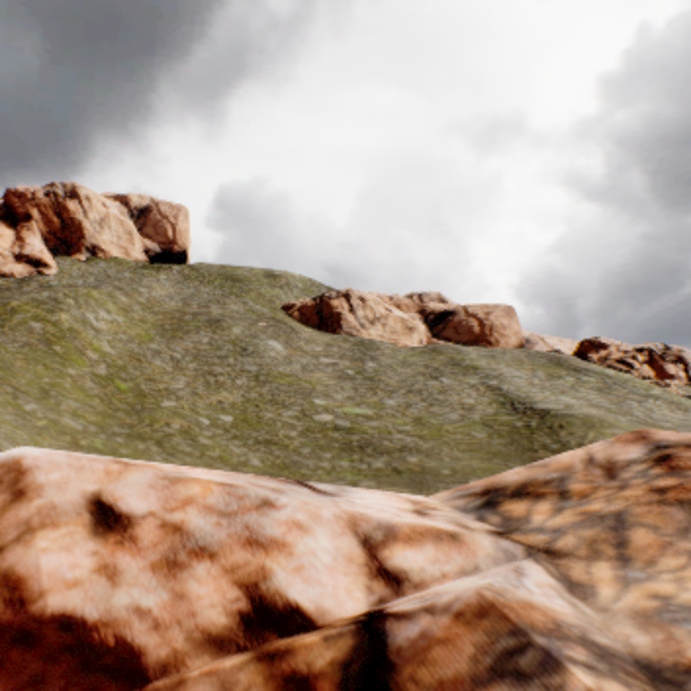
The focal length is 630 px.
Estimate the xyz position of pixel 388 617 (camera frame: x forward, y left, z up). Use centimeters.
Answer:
(407, -25, -176)

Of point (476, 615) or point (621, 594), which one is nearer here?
point (476, 615)

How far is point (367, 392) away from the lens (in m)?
43.2

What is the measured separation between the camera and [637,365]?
190ft

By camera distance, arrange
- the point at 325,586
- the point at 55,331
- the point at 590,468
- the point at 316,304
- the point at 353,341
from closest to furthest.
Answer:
the point at 325,586
the point at 590,468
the point at 55,331
the point at 353,341
the point at 316,304

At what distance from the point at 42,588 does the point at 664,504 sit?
5.33m

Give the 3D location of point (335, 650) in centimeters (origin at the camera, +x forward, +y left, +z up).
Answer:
(390, 8, -192)

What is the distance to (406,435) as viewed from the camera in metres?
33.8

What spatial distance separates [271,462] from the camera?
28436 millimetres

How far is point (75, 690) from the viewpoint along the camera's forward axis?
3.62 meters

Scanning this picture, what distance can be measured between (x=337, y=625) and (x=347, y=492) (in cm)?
223

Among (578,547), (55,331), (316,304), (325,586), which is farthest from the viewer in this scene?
(316,304)

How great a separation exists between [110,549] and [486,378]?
4519cm

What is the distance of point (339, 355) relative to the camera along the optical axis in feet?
179

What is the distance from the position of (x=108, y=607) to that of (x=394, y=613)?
1911 millimetres

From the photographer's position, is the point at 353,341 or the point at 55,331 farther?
the point at 353,341

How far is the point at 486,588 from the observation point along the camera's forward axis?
14.0ft

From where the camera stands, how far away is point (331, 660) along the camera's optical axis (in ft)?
12.7

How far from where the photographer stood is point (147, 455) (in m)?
26.4

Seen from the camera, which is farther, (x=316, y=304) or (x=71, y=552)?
(x=316, y=304)

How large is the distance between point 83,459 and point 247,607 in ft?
5.63

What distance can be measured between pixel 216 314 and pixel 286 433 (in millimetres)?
32270

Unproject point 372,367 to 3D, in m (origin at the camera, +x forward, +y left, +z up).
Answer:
(51.17, -1.85, -1.89)
